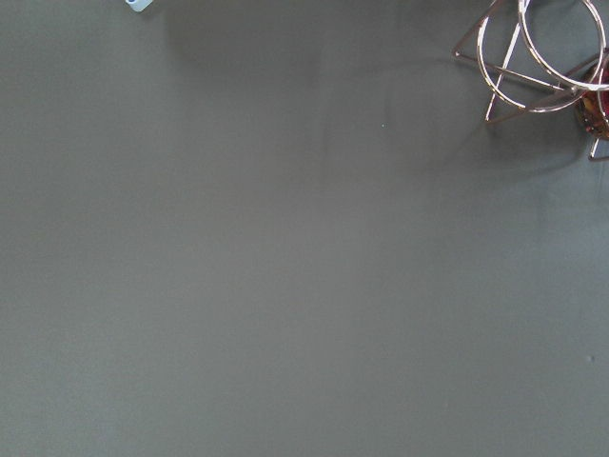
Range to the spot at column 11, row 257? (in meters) Looks like 0.364 meters.
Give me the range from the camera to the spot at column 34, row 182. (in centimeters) I'd estimate 36.2 centimeters.
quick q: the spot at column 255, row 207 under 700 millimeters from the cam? Yes
